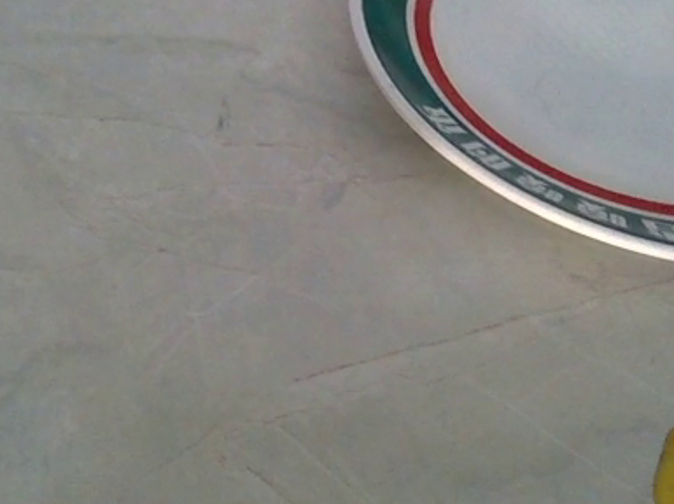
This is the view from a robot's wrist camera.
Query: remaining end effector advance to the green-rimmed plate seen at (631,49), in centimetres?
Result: 14.5 cm
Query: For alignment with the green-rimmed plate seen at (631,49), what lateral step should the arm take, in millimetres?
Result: Right: 101 mm
